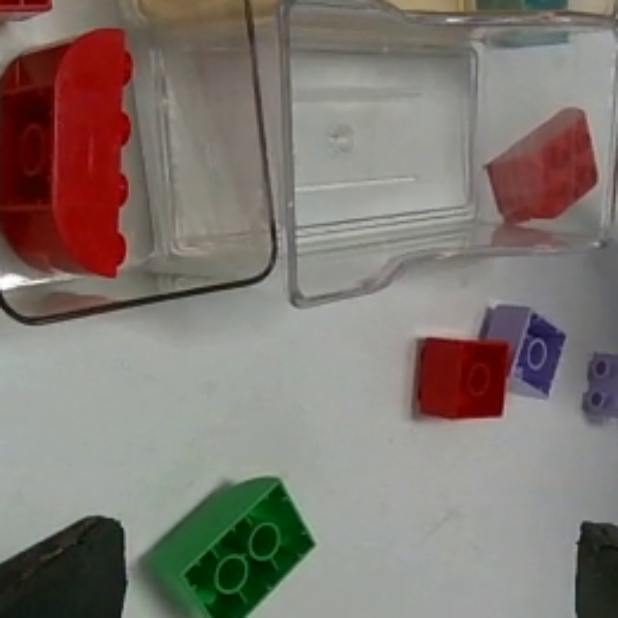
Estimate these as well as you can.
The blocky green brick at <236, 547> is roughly 5.0 cm across.
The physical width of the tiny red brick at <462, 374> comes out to 3.9 cm.
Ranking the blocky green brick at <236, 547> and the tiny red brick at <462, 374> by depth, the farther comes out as the tiny red brick.
